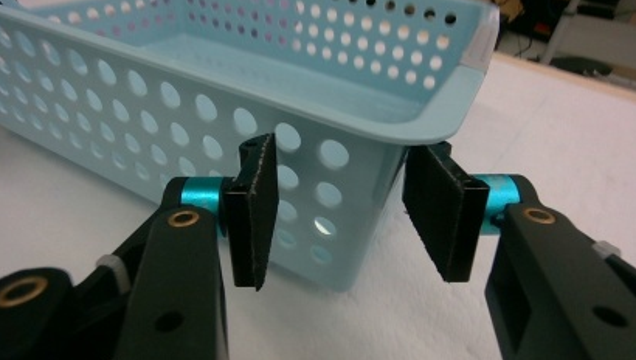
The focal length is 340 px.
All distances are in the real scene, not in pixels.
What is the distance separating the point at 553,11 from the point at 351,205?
275.1 cm

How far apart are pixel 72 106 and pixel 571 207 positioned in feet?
0.940

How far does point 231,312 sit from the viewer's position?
146 mm

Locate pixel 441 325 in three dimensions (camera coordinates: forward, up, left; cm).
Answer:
(14.4, -6.2, -5.3)

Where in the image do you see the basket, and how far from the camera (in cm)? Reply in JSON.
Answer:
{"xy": [335, 157], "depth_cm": 10.0}

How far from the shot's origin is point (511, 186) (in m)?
0.082

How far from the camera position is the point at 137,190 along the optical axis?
0.185m

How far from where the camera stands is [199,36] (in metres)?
0.343

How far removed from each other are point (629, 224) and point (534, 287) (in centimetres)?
19.1

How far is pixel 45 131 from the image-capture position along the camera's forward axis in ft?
0.655

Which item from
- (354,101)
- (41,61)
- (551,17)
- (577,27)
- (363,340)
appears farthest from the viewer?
(551,17)

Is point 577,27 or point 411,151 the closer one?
point 411,151

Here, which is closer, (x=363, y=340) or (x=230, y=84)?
(x=230, y=84)

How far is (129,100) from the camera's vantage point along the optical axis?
0.145m

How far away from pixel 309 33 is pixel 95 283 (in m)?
0.276

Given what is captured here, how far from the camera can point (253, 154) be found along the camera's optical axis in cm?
8.9

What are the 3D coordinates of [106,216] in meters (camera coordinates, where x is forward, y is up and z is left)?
(0.181, -0.020, 0.115)

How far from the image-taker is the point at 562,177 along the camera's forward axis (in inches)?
8.71
